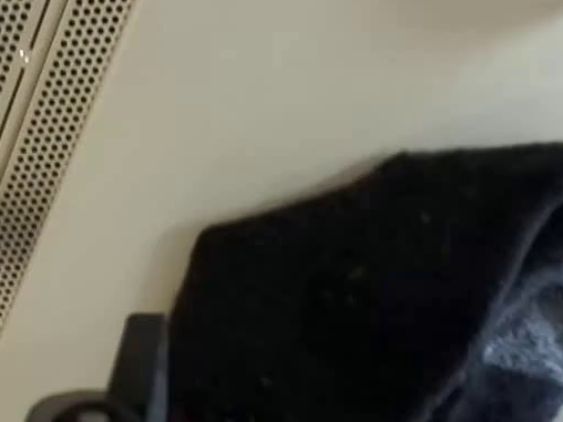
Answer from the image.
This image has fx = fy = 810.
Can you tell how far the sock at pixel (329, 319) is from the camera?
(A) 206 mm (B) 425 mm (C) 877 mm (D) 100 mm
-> A
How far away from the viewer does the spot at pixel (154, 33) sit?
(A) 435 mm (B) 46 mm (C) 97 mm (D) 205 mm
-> D
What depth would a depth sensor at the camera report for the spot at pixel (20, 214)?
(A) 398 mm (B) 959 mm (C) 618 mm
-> A
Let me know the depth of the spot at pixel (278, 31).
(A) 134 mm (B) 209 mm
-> B
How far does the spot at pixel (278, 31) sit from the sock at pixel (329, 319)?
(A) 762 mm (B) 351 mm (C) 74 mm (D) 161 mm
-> C
